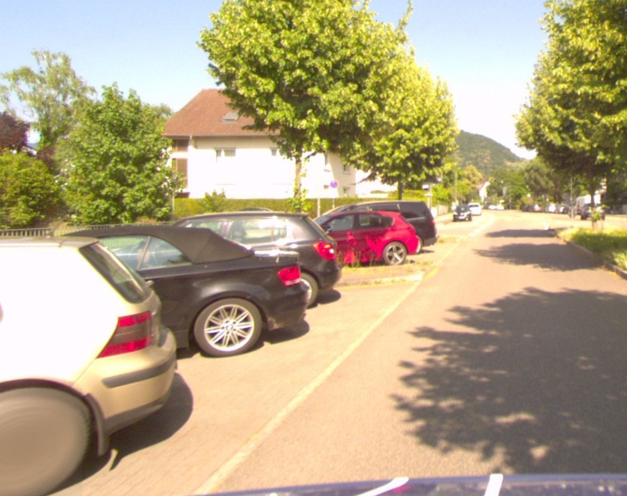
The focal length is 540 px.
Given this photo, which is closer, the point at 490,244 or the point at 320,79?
the point at 320,79

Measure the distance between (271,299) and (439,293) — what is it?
4.59 m

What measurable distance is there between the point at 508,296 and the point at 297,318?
14.4ft

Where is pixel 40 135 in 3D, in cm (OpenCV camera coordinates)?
(-2380, -1088, 6161)

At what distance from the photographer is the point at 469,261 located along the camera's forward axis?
1481 centimetres

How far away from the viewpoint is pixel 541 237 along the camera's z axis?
71.8ft

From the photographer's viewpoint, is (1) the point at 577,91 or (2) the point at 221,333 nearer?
(2) the point at 221,333

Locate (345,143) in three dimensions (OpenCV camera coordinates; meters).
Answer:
(0.72, -2.09, 11.15)

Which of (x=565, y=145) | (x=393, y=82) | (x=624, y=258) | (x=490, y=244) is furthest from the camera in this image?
(x=490, y=244)

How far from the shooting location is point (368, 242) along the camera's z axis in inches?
535

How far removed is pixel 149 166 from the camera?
26.1 meters

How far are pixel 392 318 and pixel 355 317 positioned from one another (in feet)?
1.87

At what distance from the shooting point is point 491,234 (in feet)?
86.2

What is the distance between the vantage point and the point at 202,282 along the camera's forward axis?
6239 mm

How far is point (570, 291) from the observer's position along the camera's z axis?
8.79 metres

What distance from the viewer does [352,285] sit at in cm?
1102

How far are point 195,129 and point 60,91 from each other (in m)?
20.2

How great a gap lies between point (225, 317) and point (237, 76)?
17.9 ft

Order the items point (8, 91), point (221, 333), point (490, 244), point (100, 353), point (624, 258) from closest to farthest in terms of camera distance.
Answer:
point (100, 353) < point (221, 333) < point (624, 258) < point (490, 244) < point (8, 91)

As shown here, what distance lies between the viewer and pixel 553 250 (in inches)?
620

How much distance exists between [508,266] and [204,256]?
9.22 metres

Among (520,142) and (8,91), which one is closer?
(520,142)

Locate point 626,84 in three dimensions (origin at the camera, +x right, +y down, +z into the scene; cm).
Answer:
(533, -282, 810)
